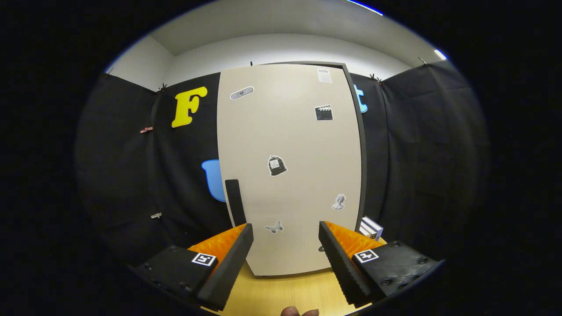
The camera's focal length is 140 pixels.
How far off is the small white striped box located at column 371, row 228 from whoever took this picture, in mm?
497 millimeters.
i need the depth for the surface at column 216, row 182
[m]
0.664 meters.
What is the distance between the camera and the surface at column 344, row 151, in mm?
305 millimeters.
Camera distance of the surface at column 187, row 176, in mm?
679 millimeters.
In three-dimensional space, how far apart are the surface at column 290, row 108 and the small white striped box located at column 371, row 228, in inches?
25.0 inches.
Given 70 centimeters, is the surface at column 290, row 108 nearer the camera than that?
Yes.
